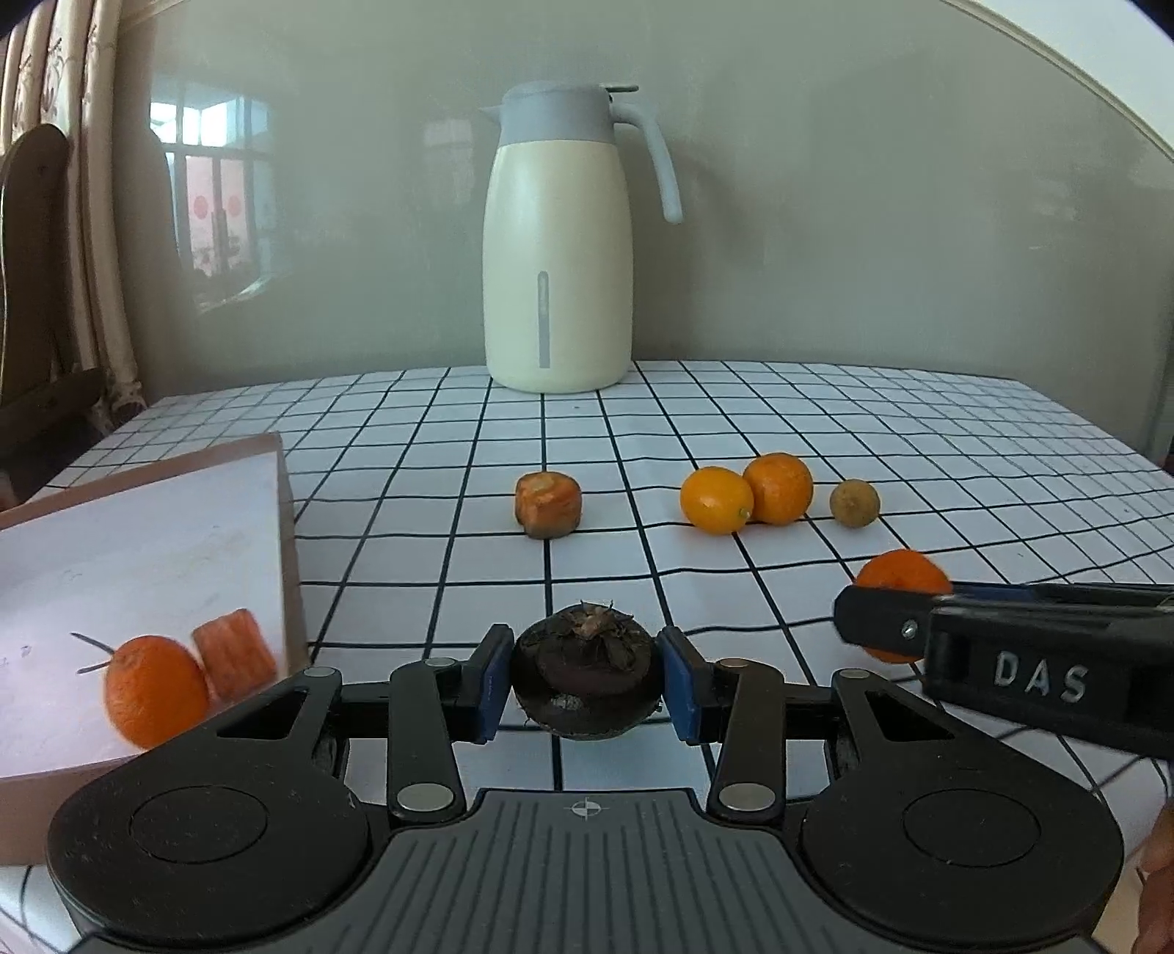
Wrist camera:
Input: What's the camera depth reading for the dark brown round fruit? Round it.
Output: 12 centimetres
Input: Locate a carrot stub with one point.
Output: (x=549, y=505)
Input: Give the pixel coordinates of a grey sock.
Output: I can't answer that: there isn't a grey sock in the photo.
